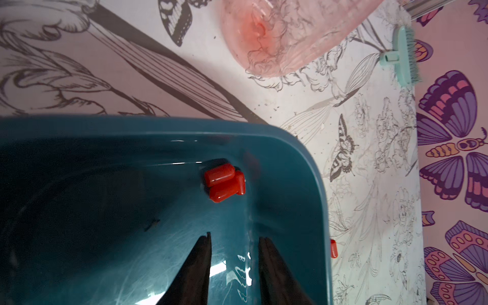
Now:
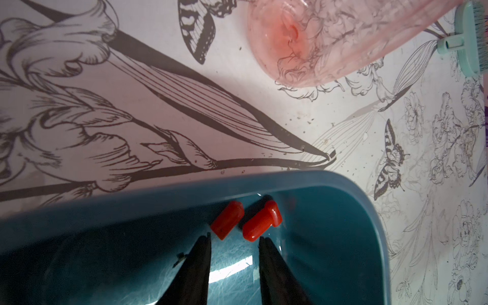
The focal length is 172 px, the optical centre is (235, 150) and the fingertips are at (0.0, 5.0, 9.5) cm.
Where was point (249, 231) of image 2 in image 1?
[216, 192]
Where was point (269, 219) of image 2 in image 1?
[235, 185]
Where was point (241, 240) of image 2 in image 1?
[210, 209]
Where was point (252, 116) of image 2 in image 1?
[224, 98]
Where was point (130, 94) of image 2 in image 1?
[109, 65]
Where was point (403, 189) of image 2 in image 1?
[354, 174]
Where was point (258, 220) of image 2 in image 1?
[225, 185]
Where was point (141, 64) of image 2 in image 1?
[121, 39]
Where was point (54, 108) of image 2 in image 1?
[29, 69]
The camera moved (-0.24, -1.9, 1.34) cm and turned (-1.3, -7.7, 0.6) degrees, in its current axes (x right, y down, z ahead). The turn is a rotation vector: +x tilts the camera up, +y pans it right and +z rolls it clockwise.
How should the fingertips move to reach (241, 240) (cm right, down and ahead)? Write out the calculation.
In image 1: (210, 209)
Lens distortion: small
Without the rotation = (210, 209) rotated by (1.3, 7.7, -0.6) degrees = (234, 204)
Shift in y = 204 − 240 = -36 px
Pixels from centre = 204 − 150 = 54 px
Depth = (focal length × move down − pixels from centre × move ahead) / shift = (172 × (-1.9) − 54 × 1.34) / (-36) = (-326.8 − 72.36) / (-36) = -399.16 / (-36) = 11.1 cm
Right of the camera ≈ 0.4 cm
Down from the camera ≈ 5.5 cm
Offset = (right, down, depth) − fingertips = (0.4, 5.5, 11.1) − (0.0, 5.0, 9.5) = (0.4, 0.5, 1.6) cm
Between the fingers? maybe
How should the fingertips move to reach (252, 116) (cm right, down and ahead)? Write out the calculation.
In image 1: (224, 98)
Lens distortion: small
Without the rotation = (224, 98) rotated by (1.3, 7.7, -0.6) degrees = (247, 94)
Shift in y = 94 − 116 = -22 px
Pixels from centre = 94 − 150 = -56 px
Depth = (focal length × move down − pixels from centre × move ahead) / shift = (172 × (-1.9) − (-56) × 1.34) / (-22) = (-326.8 − (-75.04)) / (-22) = -251.76 / (-22) = 11.4 cm
Right of the camera ≈ 1.1 cm
Down from the camera ≈ -2.1 cm
Offset = (right, down, depth) − fingertips = (1.1, -2.1, 11.4) − (0.0, 5.0, 9.5) = (1.1, -7.1, 1.9) cm
Between the fingers? no
